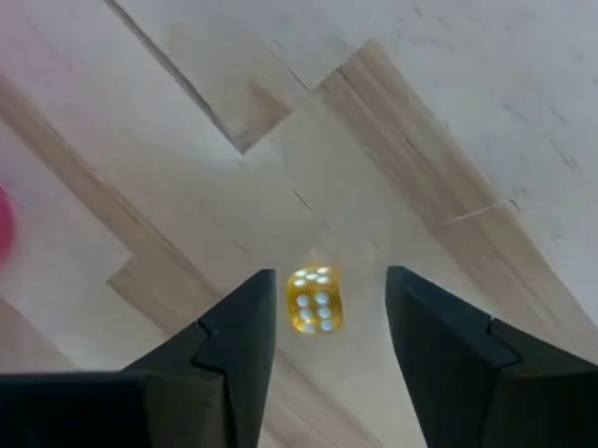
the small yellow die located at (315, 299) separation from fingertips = 0.7 cm
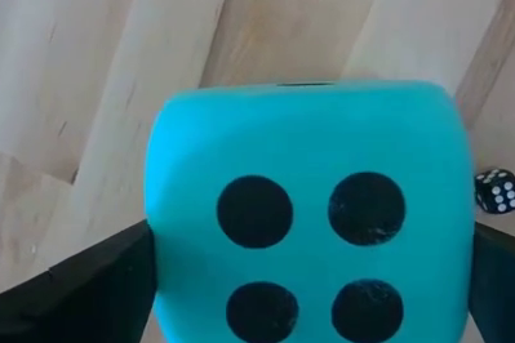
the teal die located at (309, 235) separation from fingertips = 1.5 cm
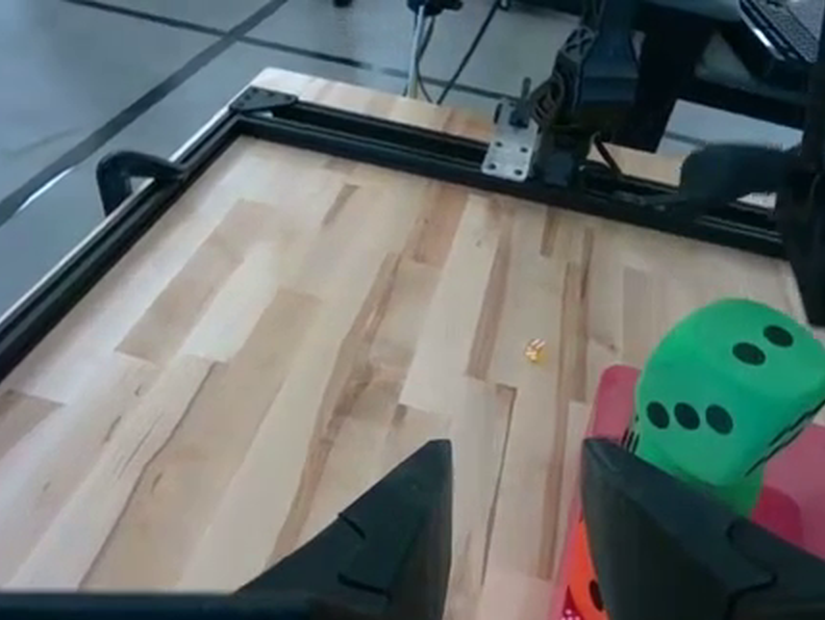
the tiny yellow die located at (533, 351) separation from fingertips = 43.1 cm
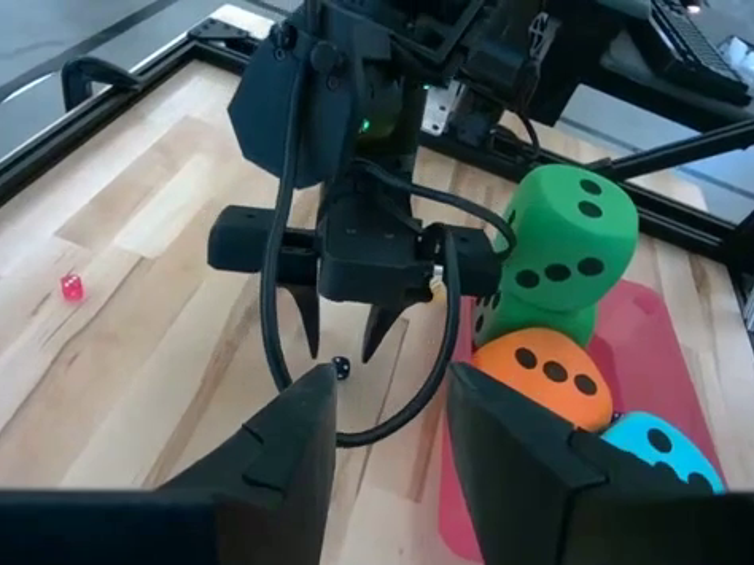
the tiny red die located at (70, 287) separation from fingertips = 36.2 cm
